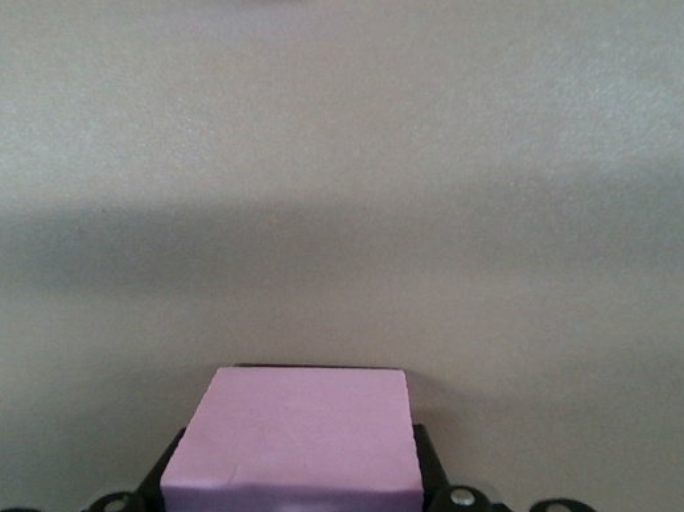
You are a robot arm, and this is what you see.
Estimate depth: the point at 637,234. Approx. 0.157 m.
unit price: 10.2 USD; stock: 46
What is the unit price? 10.2 USD
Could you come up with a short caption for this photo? A robot gripper holds a block above a plain, softly shadowed surface.
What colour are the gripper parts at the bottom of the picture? The gripper parts are black.
I want the depth gap: how far behind the light pink block near 292,446 is the point at 446,230? Approx. 0.040 m.
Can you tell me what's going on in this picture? A pink, box-shaped object sits between the dark jaws of a gripper, with a plain greyish-beige surface behind it.
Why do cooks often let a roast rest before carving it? Resting lets the juices settle back through the meat, so less runs out when it is cut.
